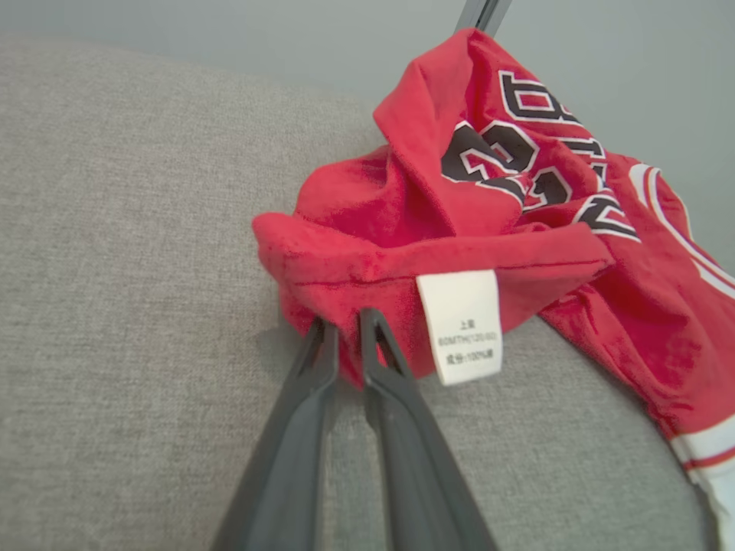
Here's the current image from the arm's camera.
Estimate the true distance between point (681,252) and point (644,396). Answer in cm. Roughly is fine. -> The distance is about 13 centimetres.
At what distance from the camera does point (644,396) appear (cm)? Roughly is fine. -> Depth: 16 centimetres.
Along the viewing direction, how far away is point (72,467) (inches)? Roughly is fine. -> Approximately 4 inches.
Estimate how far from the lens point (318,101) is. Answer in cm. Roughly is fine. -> Close to 29 centimetres.
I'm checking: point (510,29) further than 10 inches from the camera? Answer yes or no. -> Yes.
